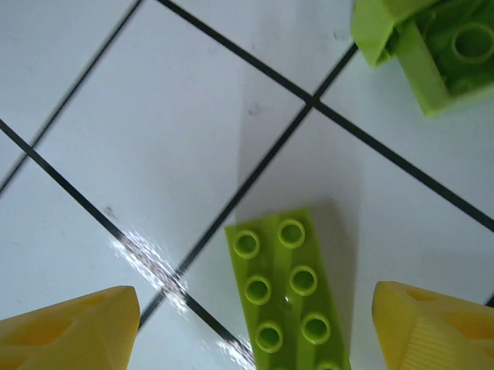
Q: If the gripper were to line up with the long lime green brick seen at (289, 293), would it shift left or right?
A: right
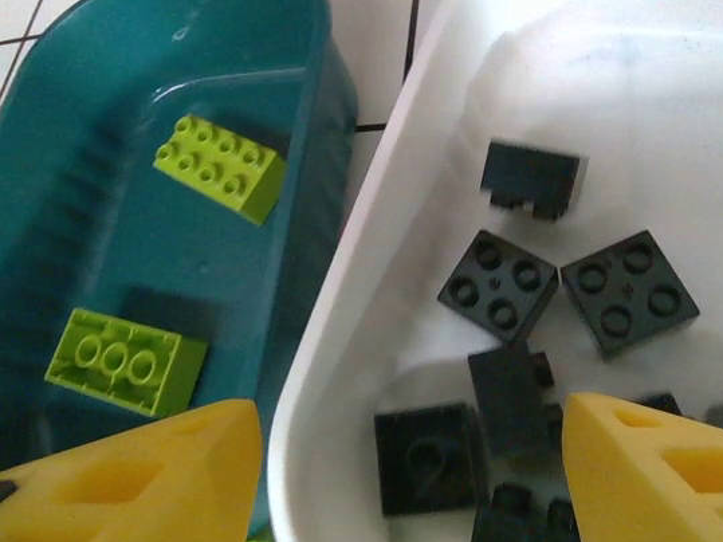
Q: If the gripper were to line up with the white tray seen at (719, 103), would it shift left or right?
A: right
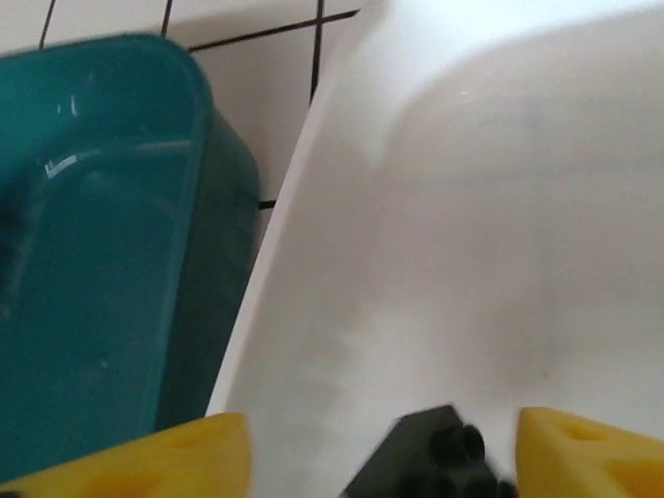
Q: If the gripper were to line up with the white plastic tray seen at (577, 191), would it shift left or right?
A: right
